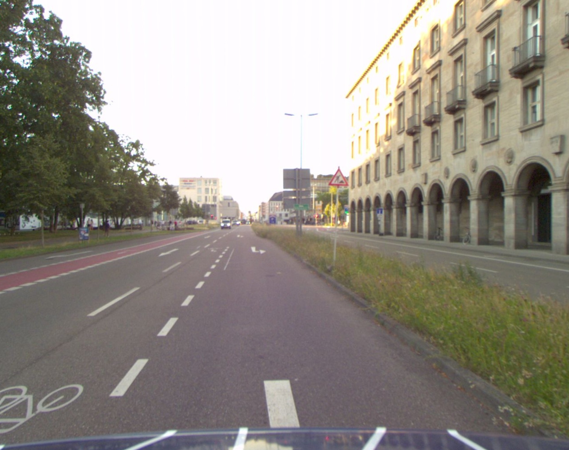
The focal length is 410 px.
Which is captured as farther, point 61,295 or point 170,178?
point 170,178

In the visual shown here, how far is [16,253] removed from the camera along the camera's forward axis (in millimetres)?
20380

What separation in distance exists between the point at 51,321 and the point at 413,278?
7714 millimetres

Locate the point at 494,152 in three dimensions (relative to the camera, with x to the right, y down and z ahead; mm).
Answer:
(12260, -4323, 25767)

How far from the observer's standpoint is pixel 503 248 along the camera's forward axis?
998 inches

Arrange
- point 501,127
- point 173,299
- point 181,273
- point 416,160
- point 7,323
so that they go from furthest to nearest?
point 416,160, point 501,127, point 181,273, point 173,299, point 7,323

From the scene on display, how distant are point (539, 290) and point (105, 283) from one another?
1137 cm

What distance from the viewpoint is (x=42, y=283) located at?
11.0m

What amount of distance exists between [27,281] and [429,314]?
11018mm

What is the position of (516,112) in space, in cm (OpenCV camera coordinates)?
(1243, -610, 2370)

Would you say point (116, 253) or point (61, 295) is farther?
point (116, 253)

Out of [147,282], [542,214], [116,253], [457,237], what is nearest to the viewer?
[147,282]

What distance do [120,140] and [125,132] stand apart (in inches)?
166

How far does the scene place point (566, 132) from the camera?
20220 millimetres

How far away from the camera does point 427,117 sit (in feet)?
110

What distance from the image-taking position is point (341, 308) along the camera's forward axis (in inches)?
300

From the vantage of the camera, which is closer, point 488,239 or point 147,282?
point 147,282

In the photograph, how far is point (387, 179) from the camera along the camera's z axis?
44.6 metres

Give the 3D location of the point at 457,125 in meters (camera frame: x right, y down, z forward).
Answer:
(11.94, -7.03, 30.21)

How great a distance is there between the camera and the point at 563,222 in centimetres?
2041

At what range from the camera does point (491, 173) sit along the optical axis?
2646 centimetres

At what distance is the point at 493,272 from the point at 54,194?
2239cm

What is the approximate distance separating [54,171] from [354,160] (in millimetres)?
42572
